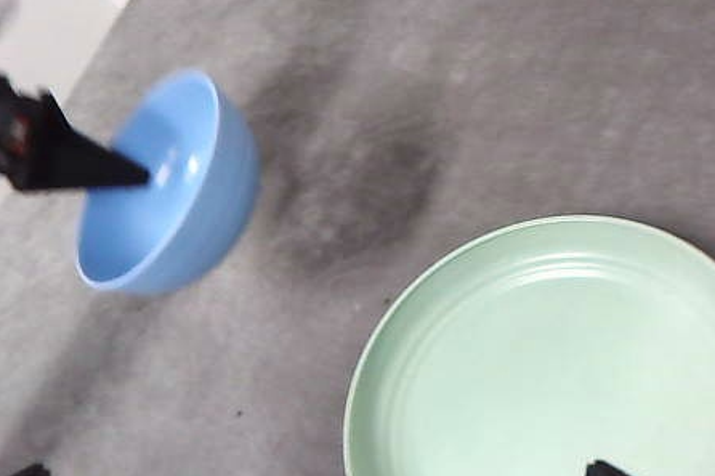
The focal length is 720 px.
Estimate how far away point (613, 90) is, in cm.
40.7
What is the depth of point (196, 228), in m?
0.36
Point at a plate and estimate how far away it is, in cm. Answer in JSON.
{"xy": [565, 419], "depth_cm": 34.1}
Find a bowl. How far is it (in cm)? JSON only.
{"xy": [169, 188], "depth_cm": 45.8}
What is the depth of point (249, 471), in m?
0.44
